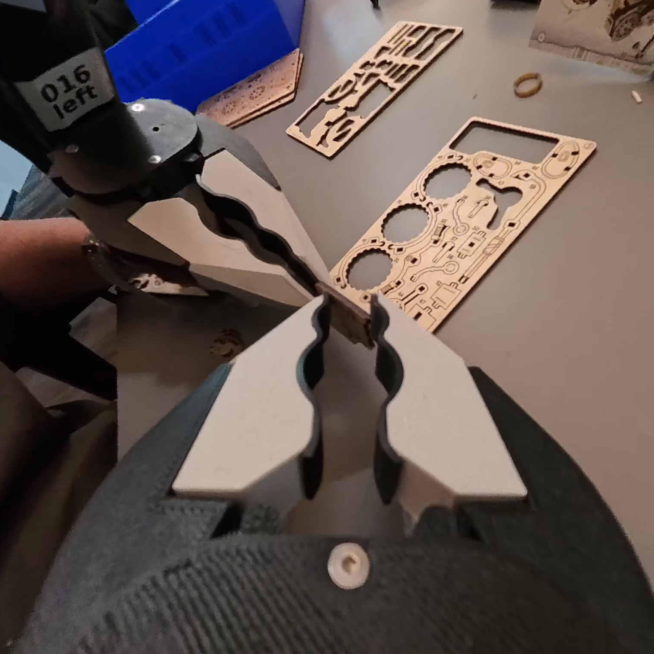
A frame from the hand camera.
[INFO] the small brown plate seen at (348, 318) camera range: 161 mm
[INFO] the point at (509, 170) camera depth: 211 mm
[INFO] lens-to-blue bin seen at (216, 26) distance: 410 mm
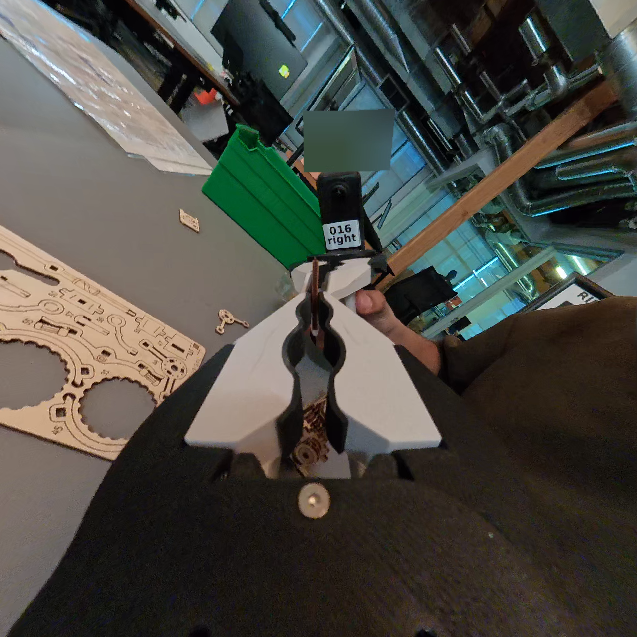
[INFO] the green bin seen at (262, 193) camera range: 391 mm
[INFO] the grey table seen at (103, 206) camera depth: 218 mm
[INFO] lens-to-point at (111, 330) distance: 155 mm
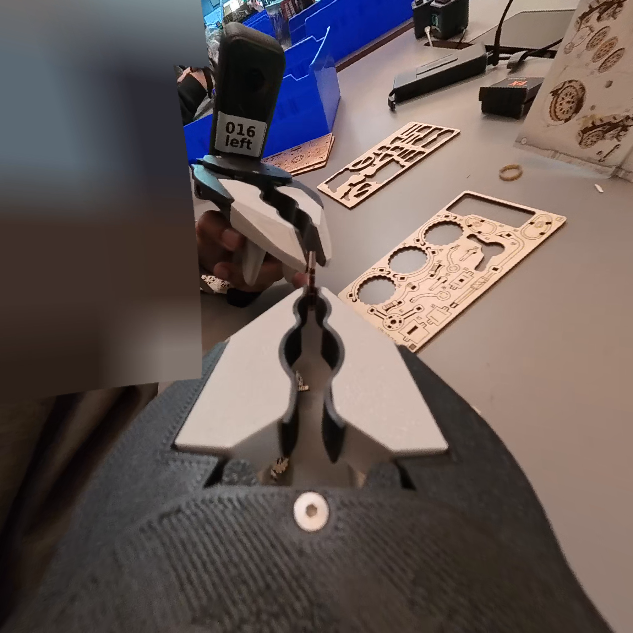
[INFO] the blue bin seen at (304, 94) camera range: 435 mm
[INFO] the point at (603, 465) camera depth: 139 mm
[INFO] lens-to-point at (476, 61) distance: 401 mm
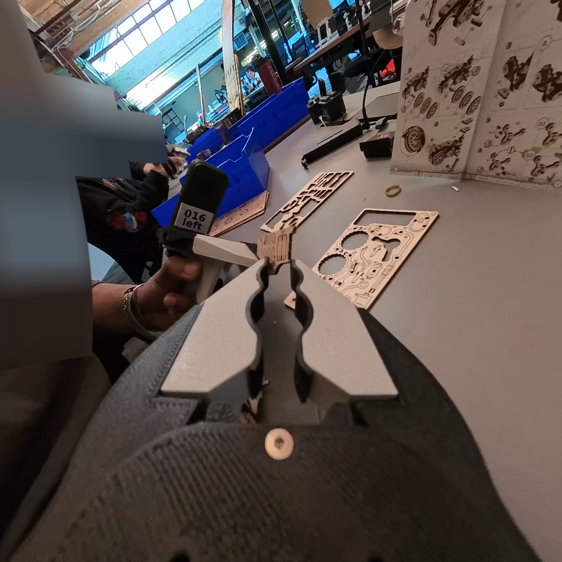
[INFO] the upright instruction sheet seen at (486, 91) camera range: 213 mm
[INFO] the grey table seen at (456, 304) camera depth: 176 mm
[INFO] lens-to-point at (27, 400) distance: 207 mm
